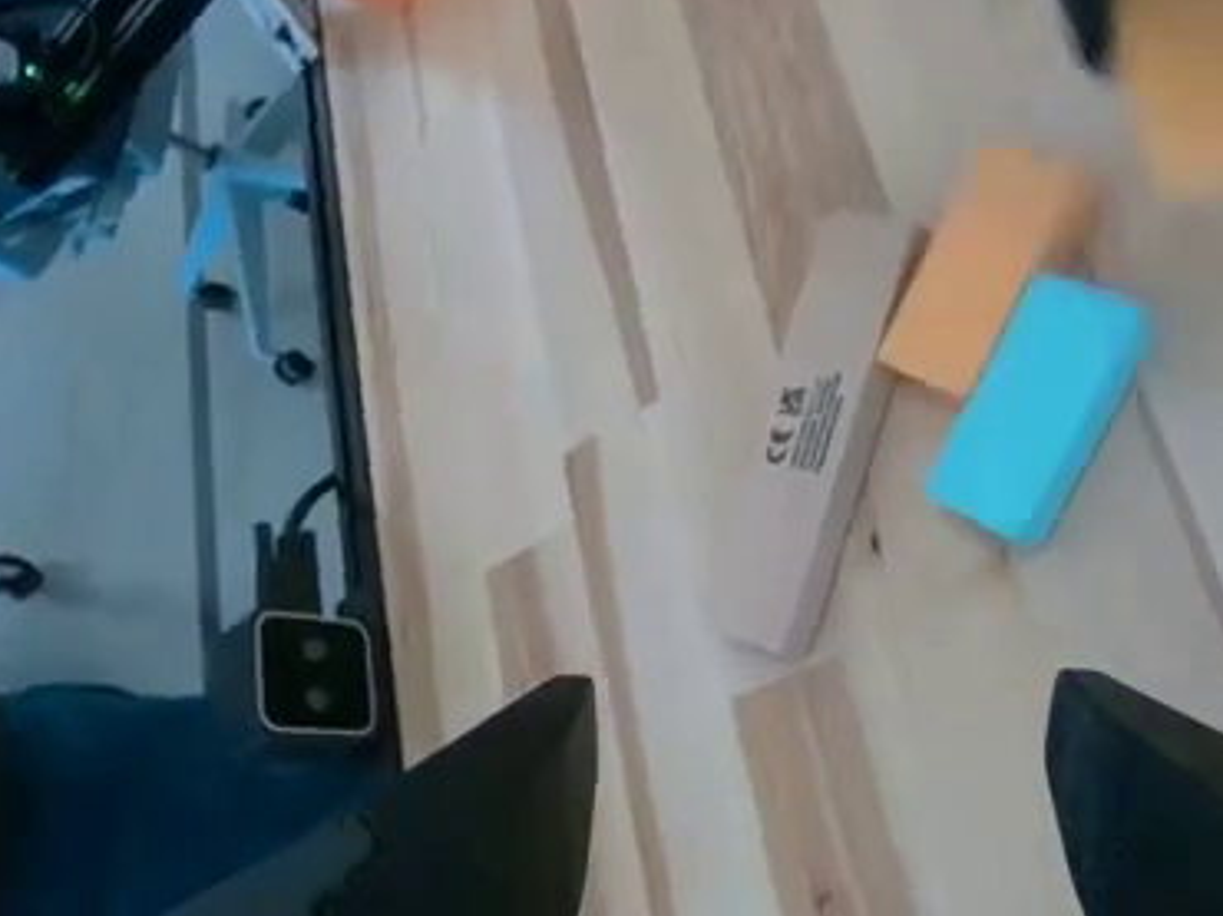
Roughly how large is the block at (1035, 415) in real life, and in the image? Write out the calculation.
Actual size ≈ 6.1 cm
Endpoints: (978, 522), (1102, 292)
Size in pixels = √((1102 - 978)² + (522 - 292)²) = 261 px
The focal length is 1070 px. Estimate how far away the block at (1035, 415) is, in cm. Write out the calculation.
Distance from the camera = focal length · actual size / size in pixels = 1070 · 6.1 / 261 = 25.0 cm
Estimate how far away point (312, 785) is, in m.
0.38
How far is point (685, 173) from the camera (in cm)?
35.5
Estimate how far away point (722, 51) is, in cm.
35.5
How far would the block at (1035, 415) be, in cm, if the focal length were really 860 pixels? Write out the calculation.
Distance from the camera = focal length · actual size / size in pixels = 860 · 6.1 / 261 = 20.1 cm
